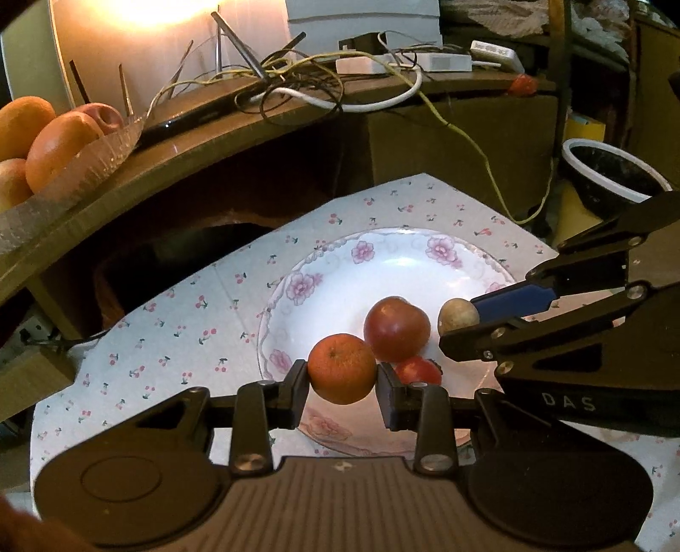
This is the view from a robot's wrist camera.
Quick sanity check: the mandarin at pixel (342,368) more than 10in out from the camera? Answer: No
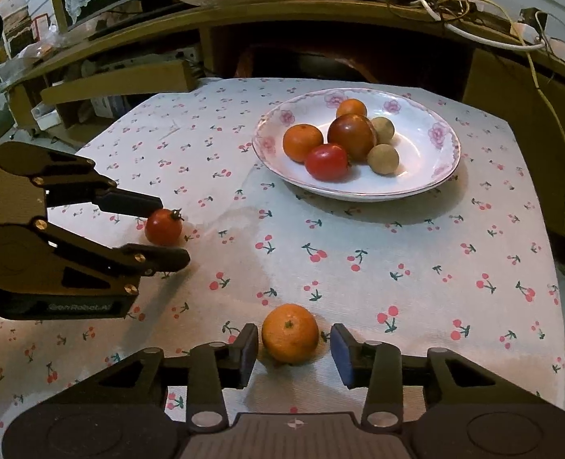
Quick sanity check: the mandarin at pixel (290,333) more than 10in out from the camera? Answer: No
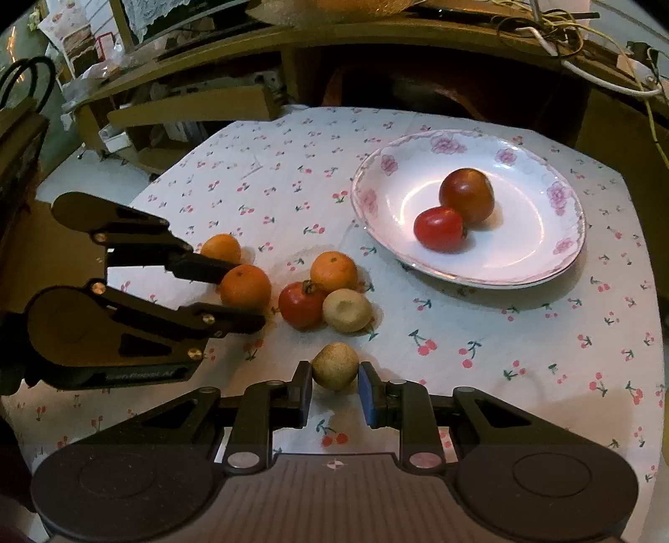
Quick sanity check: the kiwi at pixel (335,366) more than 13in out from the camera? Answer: No
